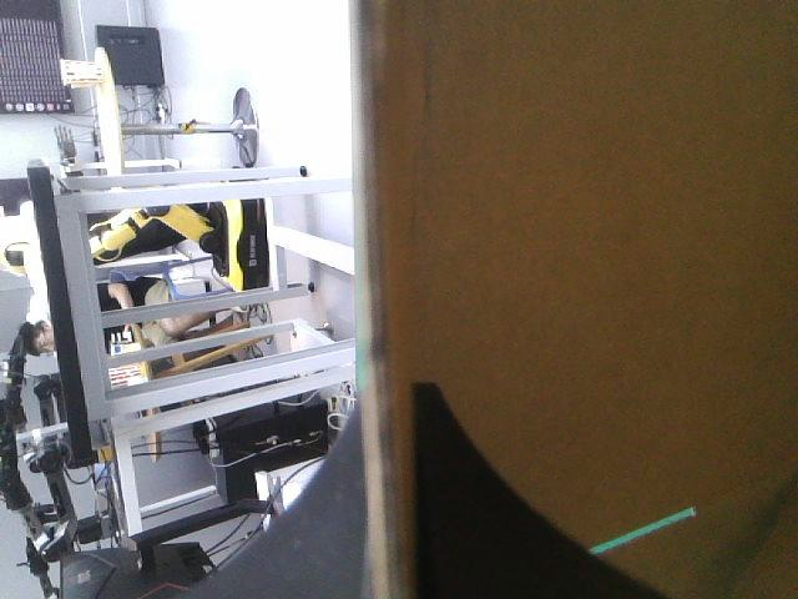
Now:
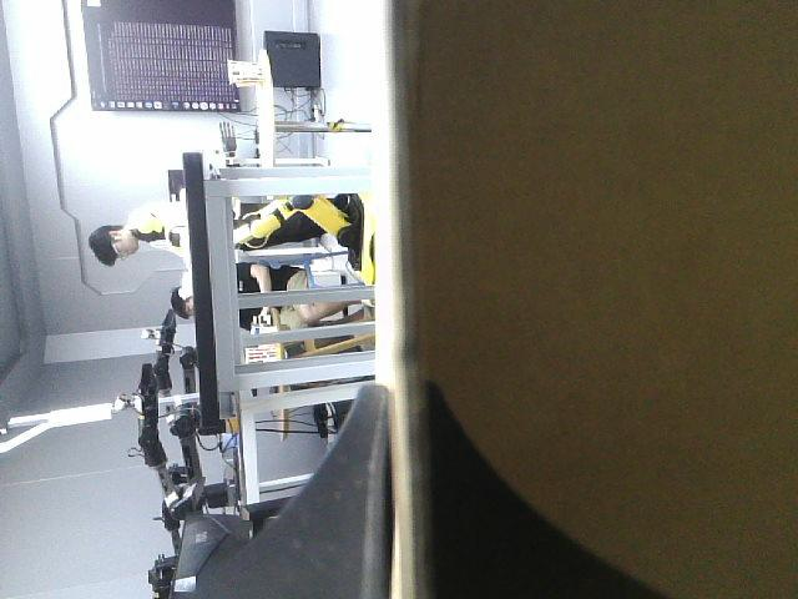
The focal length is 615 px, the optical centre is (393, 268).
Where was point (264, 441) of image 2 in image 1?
[140, 463]
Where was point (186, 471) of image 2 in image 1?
[54, 509]
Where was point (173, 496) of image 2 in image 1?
[43, 537]
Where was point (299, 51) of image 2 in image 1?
[138, 47]
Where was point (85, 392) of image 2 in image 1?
out of view
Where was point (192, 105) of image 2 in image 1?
[16, 106]
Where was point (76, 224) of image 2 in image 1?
out of view
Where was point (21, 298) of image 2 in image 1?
out of view
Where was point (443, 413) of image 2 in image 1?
on the gripper
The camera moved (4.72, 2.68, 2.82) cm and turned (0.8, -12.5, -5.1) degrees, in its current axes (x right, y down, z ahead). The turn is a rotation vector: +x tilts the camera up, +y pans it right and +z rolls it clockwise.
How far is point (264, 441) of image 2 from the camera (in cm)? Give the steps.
In image 1: (140, 463)
Lens distortion: small
Corrected for the turn = (140, 463) rotated by (-0.8, 12.5, 5.1) degrees = (270, 443)
Disparity in x = 270 − 264 = 6 px, too small to triangulate
Depth by eye ≈ 470.9 cm
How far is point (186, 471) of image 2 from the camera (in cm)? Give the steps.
In image 1: (54, 509)
Lens distortion: small
Corrected for the turn = (54, 509) rotated by (-0.8, 12.5, 5.1) degrees = (193, 474)
Disparity in x = 193 − 186 = 7 px, too small to triangulate
Depth by eye ≈ 349.1 cm
